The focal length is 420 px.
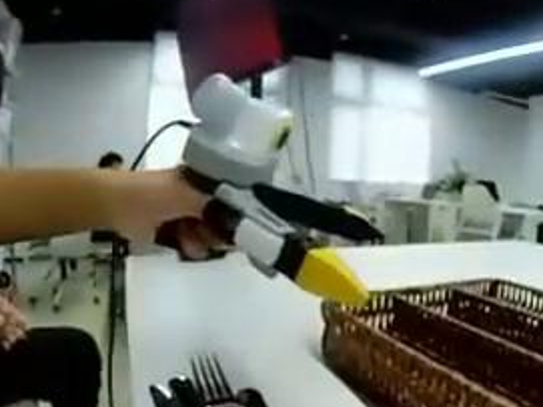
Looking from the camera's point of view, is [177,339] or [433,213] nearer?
[177,339]

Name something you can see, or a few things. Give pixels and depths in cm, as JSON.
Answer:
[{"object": "tray", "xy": [465, 401], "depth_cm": 20.4}]

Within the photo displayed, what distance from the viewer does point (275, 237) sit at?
0.286 metres

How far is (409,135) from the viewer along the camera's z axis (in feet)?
15.909

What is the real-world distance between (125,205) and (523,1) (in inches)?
157.99

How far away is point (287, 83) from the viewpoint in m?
4.434

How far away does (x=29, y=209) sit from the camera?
303mm

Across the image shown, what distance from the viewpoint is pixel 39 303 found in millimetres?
2890

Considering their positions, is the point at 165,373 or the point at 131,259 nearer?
the point at 165,373

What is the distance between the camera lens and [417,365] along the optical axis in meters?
0.252

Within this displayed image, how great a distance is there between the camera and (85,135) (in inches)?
153.58

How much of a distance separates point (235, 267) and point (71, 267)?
3052 millimetres

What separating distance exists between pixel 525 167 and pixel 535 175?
215 millimetres

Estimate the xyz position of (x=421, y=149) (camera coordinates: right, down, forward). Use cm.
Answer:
(179.5, -68.9, 489.0)

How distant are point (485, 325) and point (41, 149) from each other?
4243 mm

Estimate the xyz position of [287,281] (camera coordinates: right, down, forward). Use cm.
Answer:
(2.7, 13.2, 71.1)

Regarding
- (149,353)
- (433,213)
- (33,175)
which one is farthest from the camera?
(433,213)

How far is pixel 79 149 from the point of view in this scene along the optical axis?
3875mm
